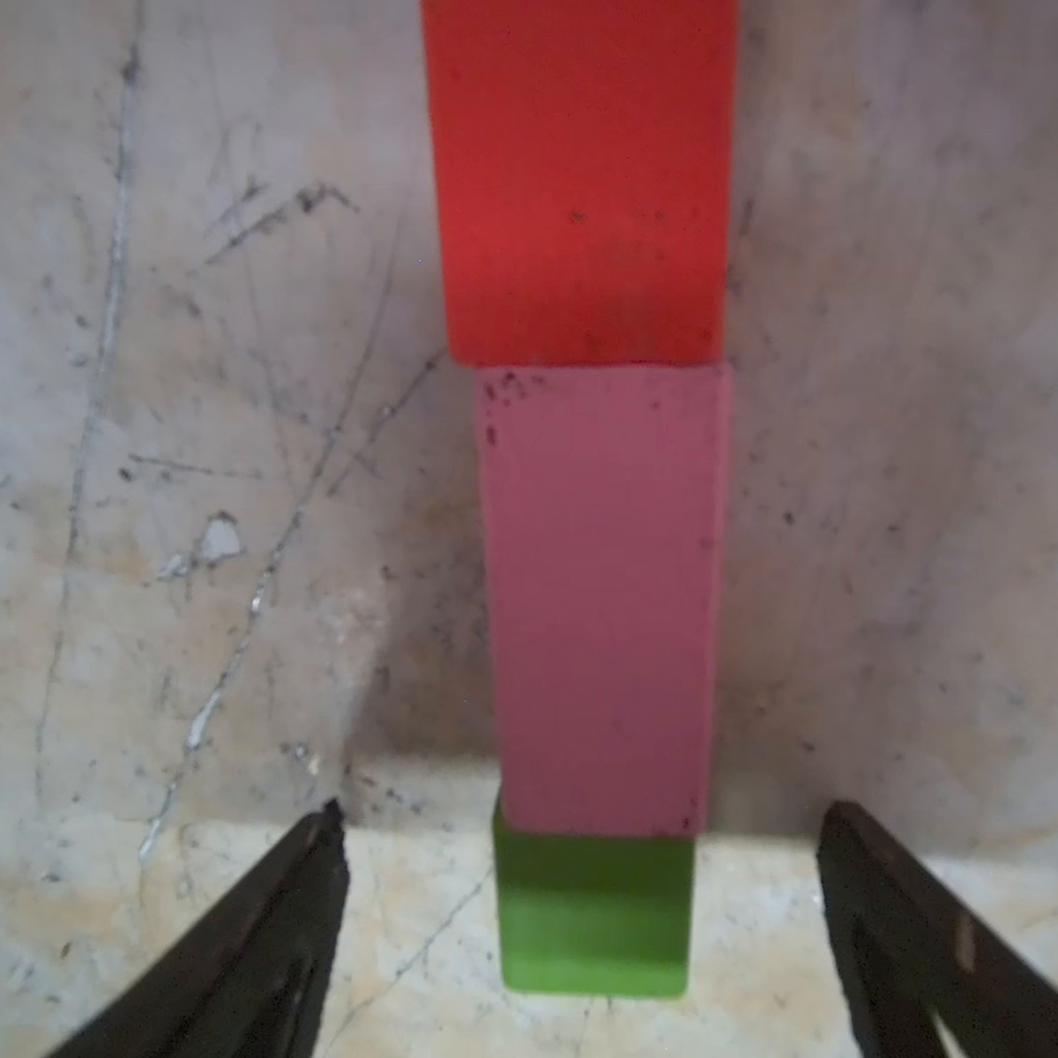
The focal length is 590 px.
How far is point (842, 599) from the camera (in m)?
0.087
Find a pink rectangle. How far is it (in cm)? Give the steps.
Position in the image: (601, 733)
Endpoints: (604, 367), (604, 835)
Size in the image = 835 − 367 = 468 px
True size ≈ 5.8 cm
Distance from the camera = focal length × true size / size in the image = 590 × 5.8 / 468 = 7.3 cm
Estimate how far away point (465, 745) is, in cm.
9.8
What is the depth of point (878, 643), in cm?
8.9
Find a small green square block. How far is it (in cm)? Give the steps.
Position in the image: (596, 897)
Endpoints: (497, 899), (690, 909)
Size in the image = √((690 − 497)² + (909 − 899)²) = 193 px
True size ≈ 2.9 cm
Distance from the camera = focal length × true size / size in the image = 590 × 2.9 / 193 = 8.9 cm
